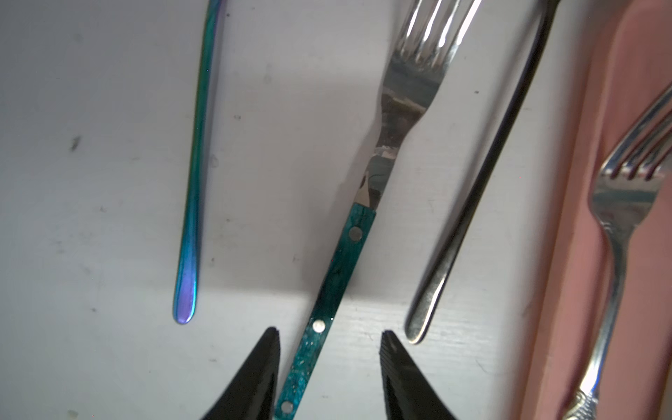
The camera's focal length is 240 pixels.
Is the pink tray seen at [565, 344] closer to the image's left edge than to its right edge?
no

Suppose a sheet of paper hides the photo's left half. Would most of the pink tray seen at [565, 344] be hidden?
no

